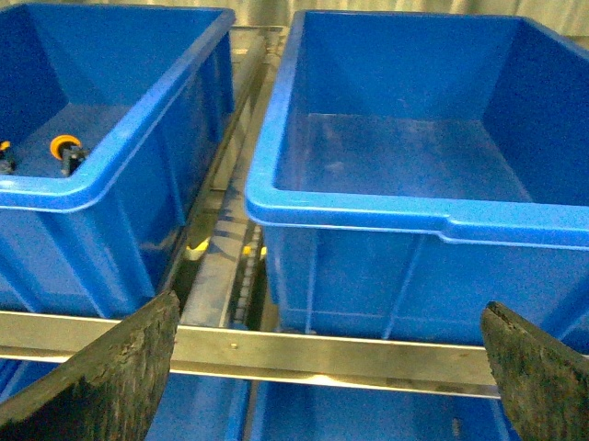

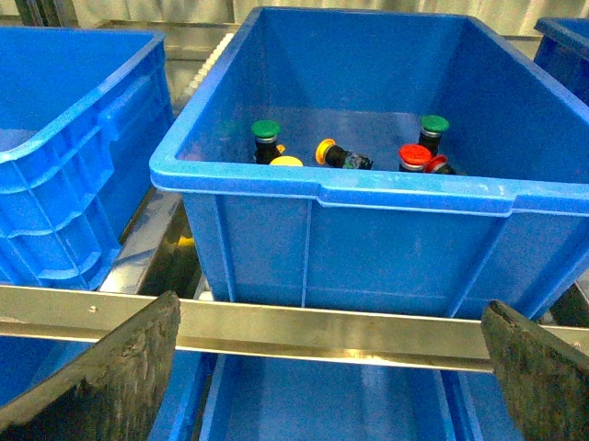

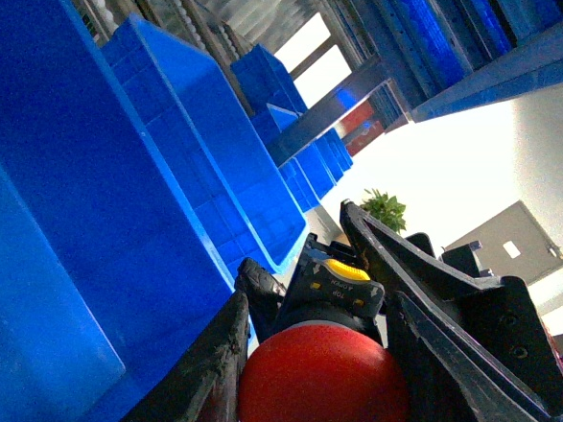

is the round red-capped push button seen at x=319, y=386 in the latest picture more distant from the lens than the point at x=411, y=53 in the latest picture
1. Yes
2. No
2.
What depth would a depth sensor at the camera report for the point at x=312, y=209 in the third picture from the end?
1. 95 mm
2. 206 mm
2.
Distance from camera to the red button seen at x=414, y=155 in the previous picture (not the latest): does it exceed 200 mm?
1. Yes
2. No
1.
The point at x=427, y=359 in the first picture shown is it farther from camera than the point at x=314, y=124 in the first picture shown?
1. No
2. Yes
1.
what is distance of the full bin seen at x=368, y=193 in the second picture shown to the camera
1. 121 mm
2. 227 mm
2.
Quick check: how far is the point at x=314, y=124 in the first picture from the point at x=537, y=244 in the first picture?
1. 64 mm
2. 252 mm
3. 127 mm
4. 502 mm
4.
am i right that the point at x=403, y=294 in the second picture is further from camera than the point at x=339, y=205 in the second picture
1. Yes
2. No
1.
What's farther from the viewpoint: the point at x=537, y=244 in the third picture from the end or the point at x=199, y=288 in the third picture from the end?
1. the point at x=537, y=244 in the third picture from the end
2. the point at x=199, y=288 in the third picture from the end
2.
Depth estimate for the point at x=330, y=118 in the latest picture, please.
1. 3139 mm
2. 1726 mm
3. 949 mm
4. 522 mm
3.
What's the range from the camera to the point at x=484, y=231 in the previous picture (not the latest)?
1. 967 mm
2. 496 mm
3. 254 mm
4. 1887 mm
3.
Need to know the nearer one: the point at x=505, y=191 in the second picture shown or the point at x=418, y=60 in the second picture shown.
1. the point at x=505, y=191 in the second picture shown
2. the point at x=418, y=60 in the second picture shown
1.
